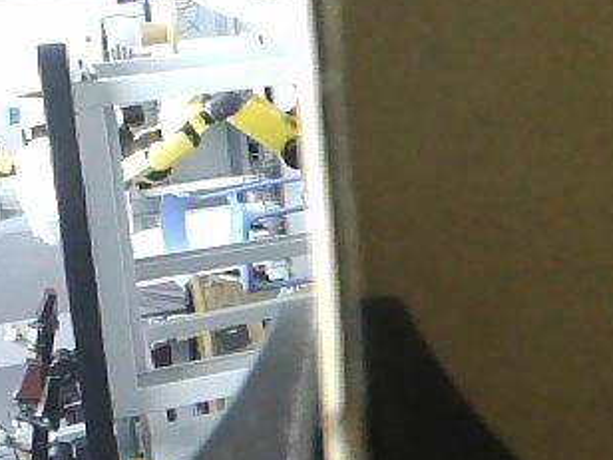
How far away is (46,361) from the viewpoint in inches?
75.64

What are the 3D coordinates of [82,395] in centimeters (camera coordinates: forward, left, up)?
(174.8, 38.2, -27.9)

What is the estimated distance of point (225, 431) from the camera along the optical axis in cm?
9.0

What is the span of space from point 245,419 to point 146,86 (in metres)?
1.543

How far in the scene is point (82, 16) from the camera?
4.891 meters

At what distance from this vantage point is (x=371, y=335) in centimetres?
10.7

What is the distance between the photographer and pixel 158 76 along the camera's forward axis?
1.594 meters

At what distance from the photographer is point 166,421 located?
1869 mm

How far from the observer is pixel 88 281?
1.671 metres

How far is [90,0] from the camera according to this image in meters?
4.867

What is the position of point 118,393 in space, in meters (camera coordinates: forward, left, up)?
(1.763, 0.324, -0.279)

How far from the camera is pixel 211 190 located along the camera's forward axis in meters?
4.805

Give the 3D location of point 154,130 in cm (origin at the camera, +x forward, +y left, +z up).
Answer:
(392.1, 60.7, 39.8)
